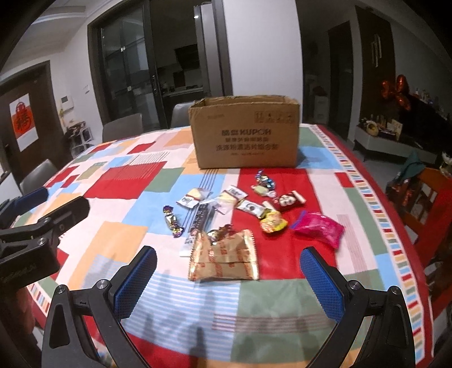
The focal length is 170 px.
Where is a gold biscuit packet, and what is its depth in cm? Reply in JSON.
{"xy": [231, 260], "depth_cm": 19.4}
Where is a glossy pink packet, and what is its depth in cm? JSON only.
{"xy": [316, 225], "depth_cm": 22.1}
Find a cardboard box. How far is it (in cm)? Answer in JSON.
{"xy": [234, 130], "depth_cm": 34.5}
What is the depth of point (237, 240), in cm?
21.4
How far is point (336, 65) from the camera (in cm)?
204.5
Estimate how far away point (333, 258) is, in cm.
20.1
